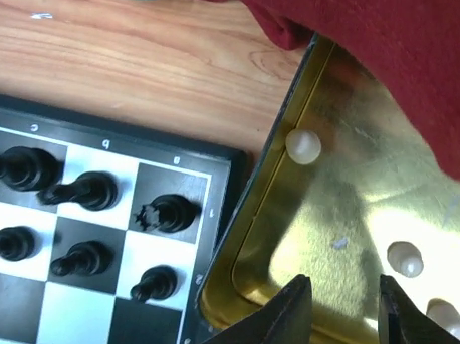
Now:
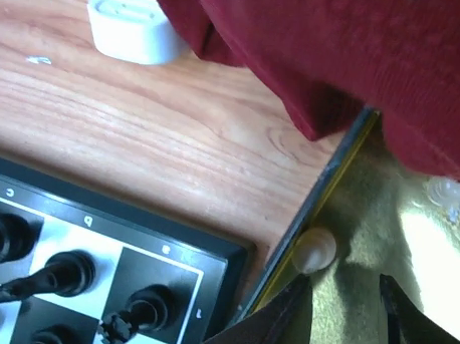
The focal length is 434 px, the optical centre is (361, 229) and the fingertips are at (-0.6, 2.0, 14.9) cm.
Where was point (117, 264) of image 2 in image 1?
[135, 179]
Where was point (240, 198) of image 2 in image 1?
[233, 115]
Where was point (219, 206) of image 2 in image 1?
[216, 123]
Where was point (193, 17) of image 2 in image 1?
out of view
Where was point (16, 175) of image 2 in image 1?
[38, 112]
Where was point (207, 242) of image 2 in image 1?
[211, 150]
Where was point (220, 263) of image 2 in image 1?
[224, 166]
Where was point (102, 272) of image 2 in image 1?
[124, 187]
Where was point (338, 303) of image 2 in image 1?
[329, 194]
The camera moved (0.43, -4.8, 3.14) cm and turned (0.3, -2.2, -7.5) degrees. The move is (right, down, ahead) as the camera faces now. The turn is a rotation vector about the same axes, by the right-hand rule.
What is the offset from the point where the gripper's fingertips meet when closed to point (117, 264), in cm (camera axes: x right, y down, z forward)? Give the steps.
Same point in image 1: (135, 179)
Lens distortion: small
Corrected for the turn = (135, 179) rotated by (-0.3, 2.2, 7.5) degrees = (164, 155)
Shift in y = 155 − 264 = -109 px
Pixels from centre = 155 − 229 = -74 px
Depth = (focal length × move down − pixels from centre × move ahead) / shift = (434 × (-4.8) − (-74) × 3.14) / (-109) = (-2083.2 − (-232.36)) / (-109) = -1850.84 / (-109) = 17.0 cm
Right of the camera = (x − centre x) × depth / focal length = (117 − 361) × 17.0 / 434 = -9.6 cm
Down from the camera = (y − centre y) × depth / focal length = (264 − 229) × 17.0 / 434 = 1.4 cm
From the fingertips = (right, down, depth) − fingertips = (-9.6, 1.4, 17.0) − (-0.6, 2.0, 14.9) = (-9.0, -0.6, 2.1) cm
Would closing now pinch that exact spot? no
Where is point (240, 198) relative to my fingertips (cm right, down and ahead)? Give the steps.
Same point in image 1: (233, 115)
Lens distortion: small
Corrected for the turn = (233, 115) rotated by (-0.3, 2.2, 7.5) degrees = (267, 104)
Shift in y = 104 − 198 = -94 px
Pixels from centre = 104 − 229 = -125 px
Depth = (focal length × move down − pixels from centre × move ahead) / shift = (434 × (-4.8) − (-125) × 3.14) / (-94) = (-2083.2 − (-392.5)) / (-94) = -1690.7 / (-94) = 18.0 cm
Right of the camera = (x − centre x) × depth / focal length = (240 − 361) × 18.0 / 434 = -5.0 cm
Down from the camera = (y − centre y) × depth / focal length = (198 − 229) × 18.0 / 434 = -1.3 cm
From the fingertips = (right, down, depth) − fingertips = (-5.0, -1.3, 18.0) − (-0.6, 2.0, 14.9) = (-4.4, -3.3, 3.1) cm
Would closing now pinch that exact spot? no
